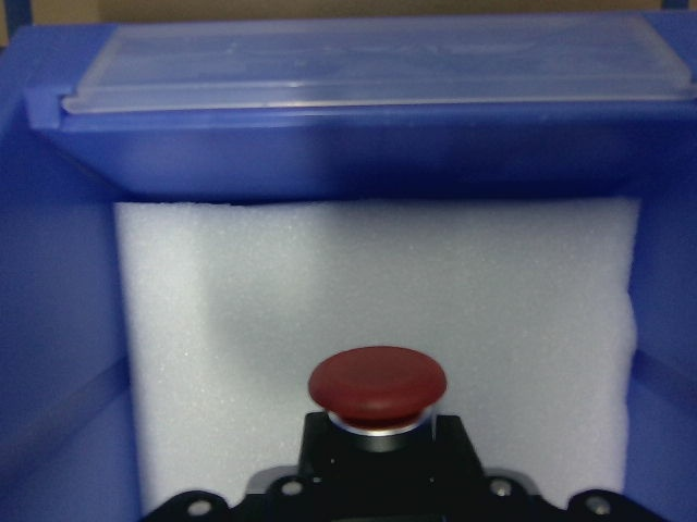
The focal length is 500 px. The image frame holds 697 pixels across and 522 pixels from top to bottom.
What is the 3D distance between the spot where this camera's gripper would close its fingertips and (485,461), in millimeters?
43

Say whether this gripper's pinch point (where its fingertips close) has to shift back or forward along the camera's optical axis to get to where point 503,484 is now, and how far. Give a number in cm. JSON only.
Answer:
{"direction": "back", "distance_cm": 4.8}

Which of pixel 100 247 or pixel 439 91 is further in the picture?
pixel 100 247

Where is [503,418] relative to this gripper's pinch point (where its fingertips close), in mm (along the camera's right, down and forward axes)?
(41, -3, 17)

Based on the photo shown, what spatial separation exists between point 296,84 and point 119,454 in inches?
5.22

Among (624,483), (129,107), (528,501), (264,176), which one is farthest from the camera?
(624,483)

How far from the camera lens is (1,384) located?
0.117m

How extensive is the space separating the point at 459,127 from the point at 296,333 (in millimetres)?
87

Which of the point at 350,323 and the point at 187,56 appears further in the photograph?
the point at 350,323

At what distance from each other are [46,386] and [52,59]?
86 millimetres

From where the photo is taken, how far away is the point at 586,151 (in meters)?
0.141

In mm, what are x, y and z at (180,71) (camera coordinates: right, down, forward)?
(-44, -50, 131)

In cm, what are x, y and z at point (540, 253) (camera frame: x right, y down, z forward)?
(6.3, -0.3, 16.8)

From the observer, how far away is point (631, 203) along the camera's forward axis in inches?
6.49

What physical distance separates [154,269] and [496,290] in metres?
0.115

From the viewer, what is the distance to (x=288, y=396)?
177mm

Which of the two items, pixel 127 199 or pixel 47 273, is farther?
pixel 127 199

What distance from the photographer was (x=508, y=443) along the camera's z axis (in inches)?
7.03

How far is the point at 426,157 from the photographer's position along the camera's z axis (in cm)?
14.3

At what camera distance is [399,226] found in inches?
6.60

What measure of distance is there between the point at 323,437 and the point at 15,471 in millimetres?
75

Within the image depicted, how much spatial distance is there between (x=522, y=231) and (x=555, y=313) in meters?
0.031

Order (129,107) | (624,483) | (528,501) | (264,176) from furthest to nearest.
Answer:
1. (624,483)
2. (264,176)
3. (129,107)
4. (528,501)

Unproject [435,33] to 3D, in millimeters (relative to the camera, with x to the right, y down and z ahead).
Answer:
(23, -64, 141)

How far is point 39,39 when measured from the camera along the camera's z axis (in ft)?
0.448

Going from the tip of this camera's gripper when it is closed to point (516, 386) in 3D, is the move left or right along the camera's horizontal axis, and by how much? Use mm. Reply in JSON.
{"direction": "right", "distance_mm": 45}

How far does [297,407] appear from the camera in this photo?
177mm
